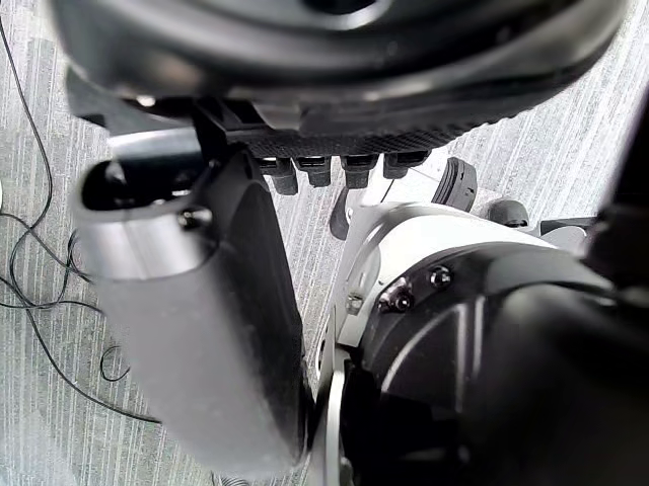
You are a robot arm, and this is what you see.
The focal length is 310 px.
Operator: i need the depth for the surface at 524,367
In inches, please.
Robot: 2.9
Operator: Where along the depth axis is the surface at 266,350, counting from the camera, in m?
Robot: 0.064
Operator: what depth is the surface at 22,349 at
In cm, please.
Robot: 81.2
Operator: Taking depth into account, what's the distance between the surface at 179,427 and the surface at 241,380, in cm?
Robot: 1.8
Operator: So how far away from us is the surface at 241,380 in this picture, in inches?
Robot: 2.4
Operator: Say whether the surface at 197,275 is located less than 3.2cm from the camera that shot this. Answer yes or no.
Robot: no
